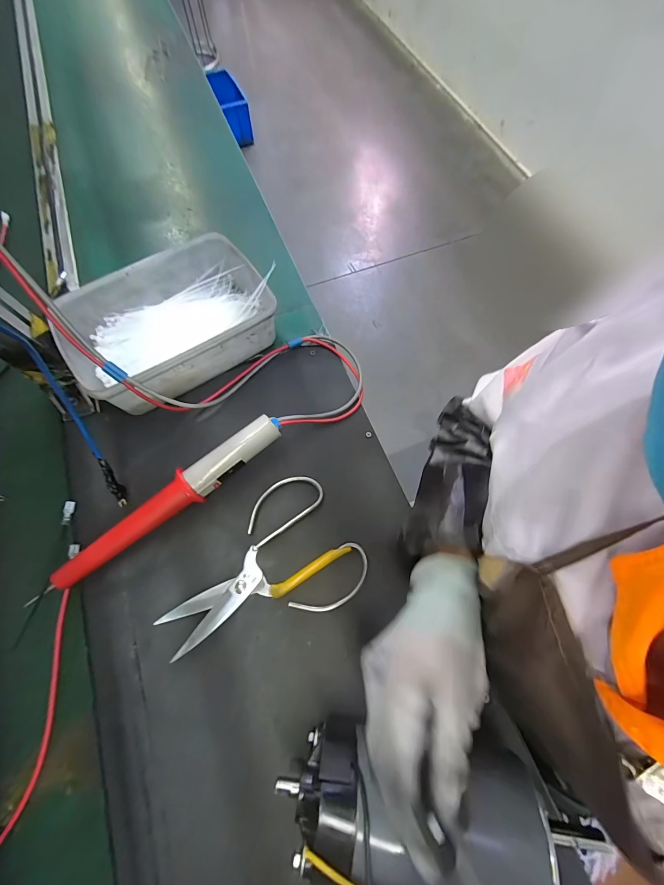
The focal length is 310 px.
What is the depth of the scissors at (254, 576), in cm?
31.5
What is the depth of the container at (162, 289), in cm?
38.7
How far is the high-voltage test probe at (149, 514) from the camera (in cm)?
32.6
